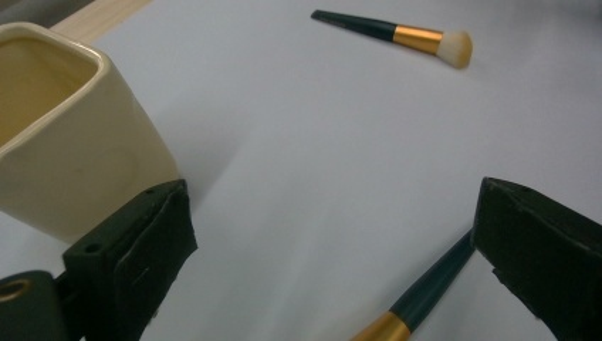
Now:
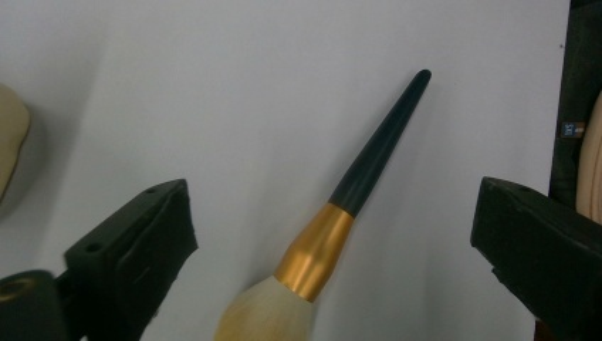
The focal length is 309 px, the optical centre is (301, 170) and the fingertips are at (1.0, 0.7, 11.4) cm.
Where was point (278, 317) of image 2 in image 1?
out of view
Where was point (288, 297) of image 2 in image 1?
out of view
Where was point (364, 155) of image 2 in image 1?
[426, 277]
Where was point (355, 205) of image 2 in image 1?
[414, 320]
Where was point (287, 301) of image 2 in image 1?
out of view
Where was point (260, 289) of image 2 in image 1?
out of view
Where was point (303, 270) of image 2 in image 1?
out of view
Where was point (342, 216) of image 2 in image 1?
[401, 327]
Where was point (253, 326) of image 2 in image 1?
out of view
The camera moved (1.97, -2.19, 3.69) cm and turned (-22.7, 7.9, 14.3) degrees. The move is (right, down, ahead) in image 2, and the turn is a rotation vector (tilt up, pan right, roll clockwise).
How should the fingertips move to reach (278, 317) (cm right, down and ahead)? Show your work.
Match in image 1: out of view, so can't triangulate
Depth: about 13.1 cm
Right of the camera = (x - centre x) * depth / focal length = (278 - 301) * 13.1 / 309 = -1.0 cm
Down from the camera = (y - centre y) * depth / focal length = (317 - 170) * 13.1 / 309 = 6.2 cm
Offset = (right, down, depth) - fingertips = (-1.0, 6.2, 13.1) - (1.0, 0.7, 11.4) = (-2.0, 5.5, 1.7) cm
Is that point where the fingertips would close? no
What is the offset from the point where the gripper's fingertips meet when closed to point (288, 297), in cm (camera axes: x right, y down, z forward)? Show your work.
Match in image 1: out of view, so can't triangulate
Depth: about 13.5 cm
Right of the camera = (x - centre x) * depth / focal length = (288 - 301) * 13.5 / 309 = -0.6 cm
Down from the camera = (y - centre y) * depth / focal length = (297 - 170) * 13.5 / 309 = 5.5 cm
Offset = (right, down, depth) - fingertips = (-0.6, 5.5, 13.5) - (1.0, 0.7, 11.4) = (-1.6, 4.8, 2.1) cm
Is that point where the fingertips would close? no
